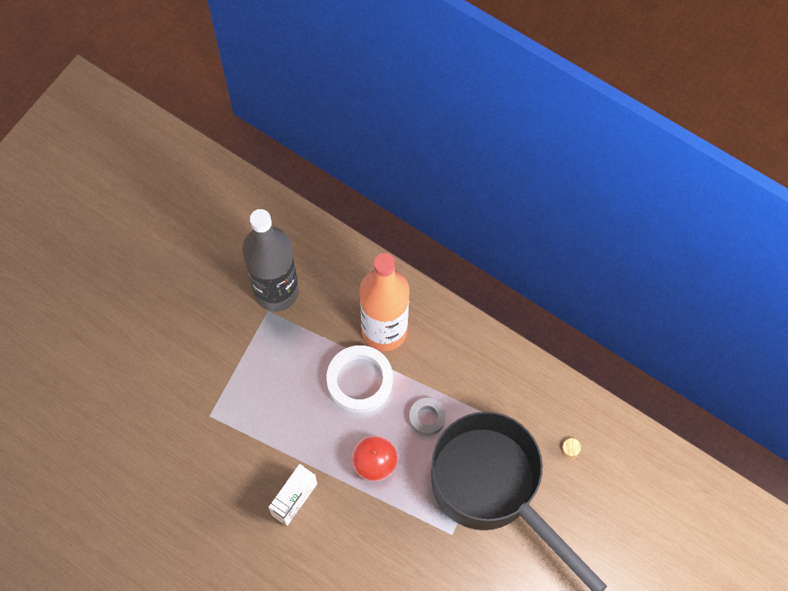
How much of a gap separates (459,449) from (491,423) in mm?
70

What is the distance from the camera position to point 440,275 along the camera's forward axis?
9.895 feet

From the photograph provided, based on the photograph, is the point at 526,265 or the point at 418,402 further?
the point at 526,265

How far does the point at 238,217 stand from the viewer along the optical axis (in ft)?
7.307

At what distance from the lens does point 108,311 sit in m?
2.167

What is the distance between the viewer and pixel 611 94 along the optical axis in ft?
6.785

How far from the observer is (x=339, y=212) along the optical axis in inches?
120.81

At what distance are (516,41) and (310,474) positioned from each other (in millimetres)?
768

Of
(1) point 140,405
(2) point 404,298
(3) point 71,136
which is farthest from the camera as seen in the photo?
(3) point 71,136

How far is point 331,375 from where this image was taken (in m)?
2.106

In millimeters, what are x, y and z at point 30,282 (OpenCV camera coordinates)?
(-611, -21, 2183)

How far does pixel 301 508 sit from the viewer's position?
2.055m

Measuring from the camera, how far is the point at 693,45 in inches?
127.24

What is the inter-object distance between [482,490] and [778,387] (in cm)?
81.9

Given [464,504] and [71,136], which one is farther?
[71,136]

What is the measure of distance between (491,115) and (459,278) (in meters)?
0.716

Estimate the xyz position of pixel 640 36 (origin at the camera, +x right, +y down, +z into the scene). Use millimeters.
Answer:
(615, -646, 3240)
